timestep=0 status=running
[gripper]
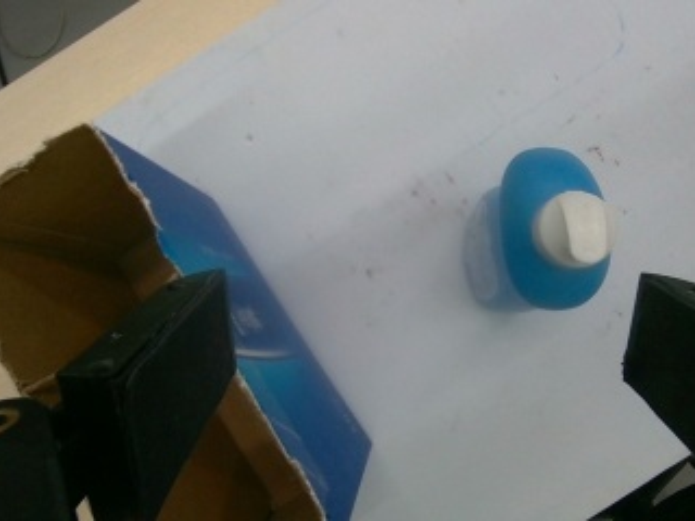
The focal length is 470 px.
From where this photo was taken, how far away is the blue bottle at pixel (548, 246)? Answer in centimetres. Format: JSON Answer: {"answer_cm": 19.4}
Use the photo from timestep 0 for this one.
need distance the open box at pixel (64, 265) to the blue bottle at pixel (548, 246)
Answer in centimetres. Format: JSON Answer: {"answer_cm": 31.3}
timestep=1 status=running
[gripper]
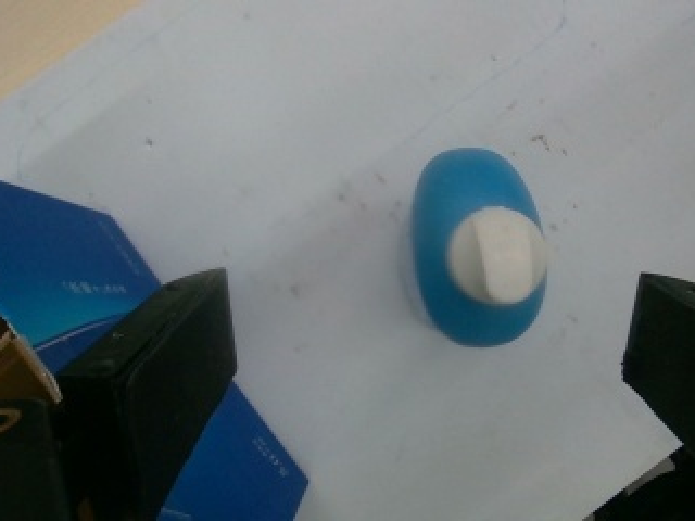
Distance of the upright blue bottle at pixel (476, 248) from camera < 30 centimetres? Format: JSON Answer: {"answer": true}
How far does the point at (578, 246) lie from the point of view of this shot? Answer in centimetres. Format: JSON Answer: {"answer_cm": 33.8}
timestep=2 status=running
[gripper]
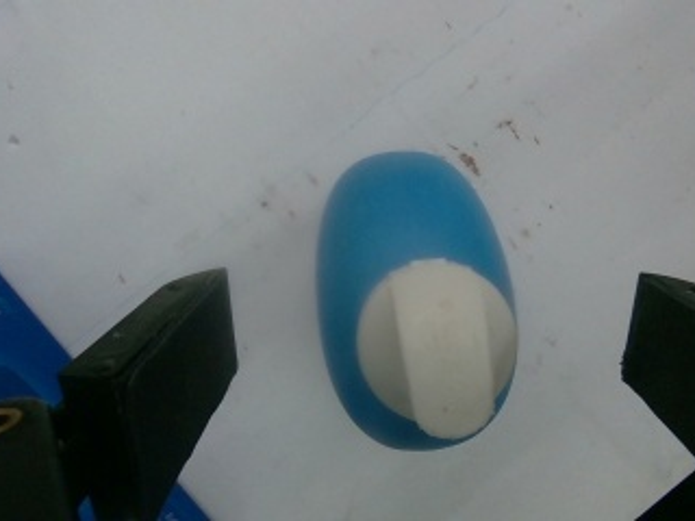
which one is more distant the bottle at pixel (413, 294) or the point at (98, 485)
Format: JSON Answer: {"answer": "bottle at pixel (413, 294)"}
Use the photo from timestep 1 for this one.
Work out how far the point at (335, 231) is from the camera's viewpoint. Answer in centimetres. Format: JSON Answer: {"answer_cm": 35.0}
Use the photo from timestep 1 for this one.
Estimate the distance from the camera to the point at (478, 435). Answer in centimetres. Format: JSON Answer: {"answer_cm": 33.7}
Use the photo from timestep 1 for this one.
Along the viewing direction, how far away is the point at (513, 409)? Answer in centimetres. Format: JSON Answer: {"answer_cm": 33.6}
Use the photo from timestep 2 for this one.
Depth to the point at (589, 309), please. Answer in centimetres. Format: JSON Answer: {"answer_cm": 28.1}
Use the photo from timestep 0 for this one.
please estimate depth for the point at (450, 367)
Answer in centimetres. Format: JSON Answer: {"answer_cm": 37.8}
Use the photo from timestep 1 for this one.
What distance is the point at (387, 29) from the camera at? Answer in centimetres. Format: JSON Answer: {"answer_cm": 35.4}
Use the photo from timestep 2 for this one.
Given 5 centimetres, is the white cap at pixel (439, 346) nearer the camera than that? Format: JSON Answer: {"answer": false}
